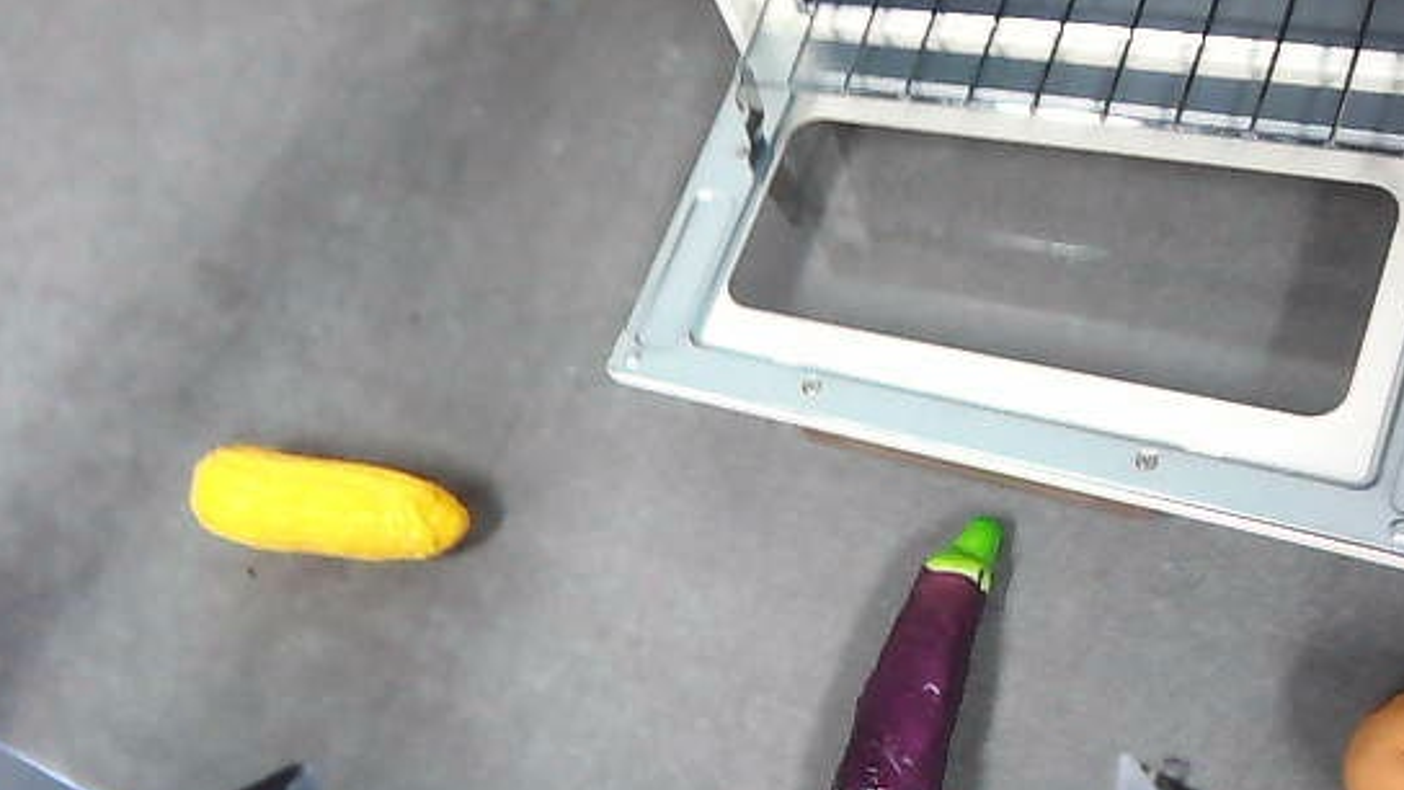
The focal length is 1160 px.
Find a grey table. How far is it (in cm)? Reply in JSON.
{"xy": [406, 212], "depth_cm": 56.9}
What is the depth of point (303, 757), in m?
0.502
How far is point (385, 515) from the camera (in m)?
0.479
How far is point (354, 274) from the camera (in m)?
0.568
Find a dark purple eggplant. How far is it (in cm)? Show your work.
Pixel: (889, 768)
Edges: (847, 739), (946, 759)
Size in the image = √((946 − 847)² + (759 − 739)²) = 101 px
Physical size ≈ 3.4 cm
Depth = focal length × physical size ÷ size in the image = 1160 × 3.4 ÷ 101 = 39.0 cm
